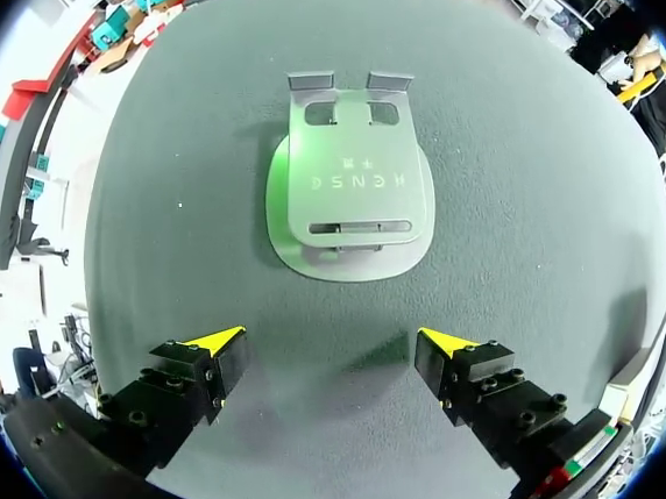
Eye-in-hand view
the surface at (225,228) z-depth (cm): 11.6
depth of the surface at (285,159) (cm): 11.7
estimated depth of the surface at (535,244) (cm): 11.6
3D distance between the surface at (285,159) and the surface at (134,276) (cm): 11.6
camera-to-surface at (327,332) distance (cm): 11.3
